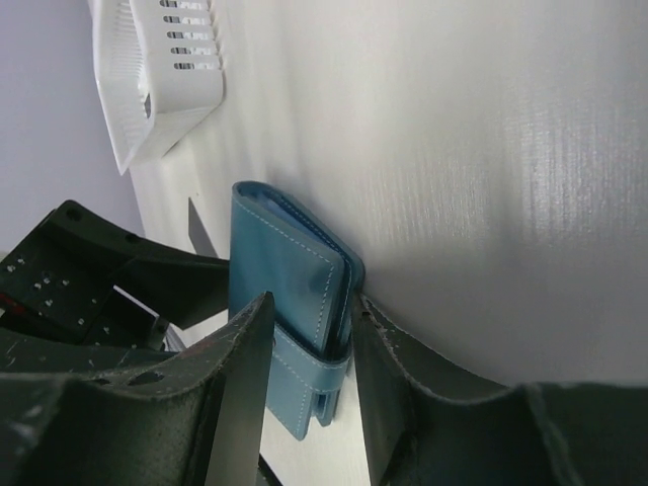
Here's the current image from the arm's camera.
The surface at (85, 54) and the surface at (45, 125) sit about 14.3 cm from each other.
Checking the surface at (85, 54) against the surface at (586, 265), the one with less depth is the surface at (586, 265).
The estimated depth of the surface at (96, 205) from the camera is 72.0 cm.
Measured point to point, the surface at (586, 265) and the surface at (12, 334) are 20.4 cm apart.
Measured from the camera, the surface at (12, 298) is 18.2 cm away.
The surface at (45, 125) is at a depth of 66.6 cm.
Between the surface at (12, 298) and the surface at (374, 388), the distance is 18.1 cm.
Weighing the surface at (12, 334) against the surface at (374, 388) for camera distance, the nearer is the surface at (374, 388).
